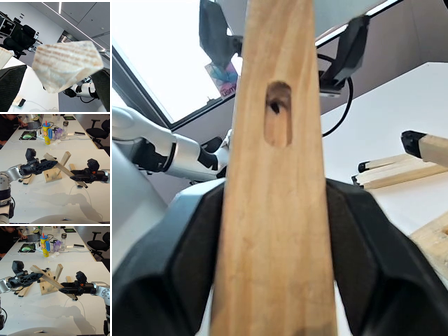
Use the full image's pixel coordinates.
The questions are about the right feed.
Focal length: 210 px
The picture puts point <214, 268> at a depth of 2.9 inches.
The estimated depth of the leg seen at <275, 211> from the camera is 3.1 inches.
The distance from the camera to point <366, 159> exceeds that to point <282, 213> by 16.0 inches.
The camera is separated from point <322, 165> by 3.5 inches.
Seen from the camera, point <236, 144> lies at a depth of 3.5 inches.
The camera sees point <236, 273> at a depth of 2.7 inches.
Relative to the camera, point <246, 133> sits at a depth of 3.6 inches.
